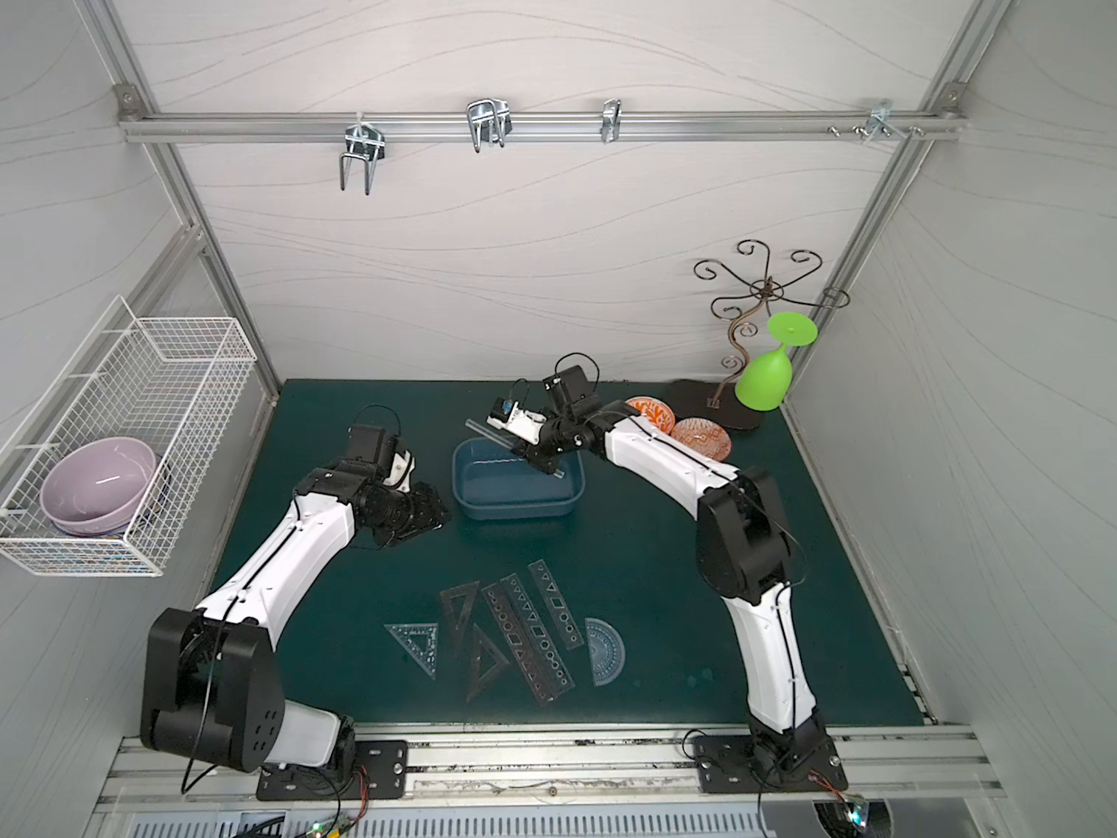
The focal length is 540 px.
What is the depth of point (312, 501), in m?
0.584
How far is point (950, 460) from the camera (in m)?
0.813
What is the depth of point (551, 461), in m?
0.899
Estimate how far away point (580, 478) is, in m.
0.999
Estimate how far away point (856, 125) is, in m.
0.802
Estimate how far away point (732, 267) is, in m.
0.974
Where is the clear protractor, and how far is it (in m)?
(606, 654), 0.859 m
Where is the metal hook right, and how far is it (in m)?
(880, 119), 0.775 m
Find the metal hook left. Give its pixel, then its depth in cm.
(366, 143), 79.4 cm
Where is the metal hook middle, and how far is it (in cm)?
(489, 116), 77.6 cm
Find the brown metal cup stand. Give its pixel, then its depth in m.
(720, 404), 1.171 m
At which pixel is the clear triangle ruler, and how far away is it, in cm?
(421, 638), 87.2 cm
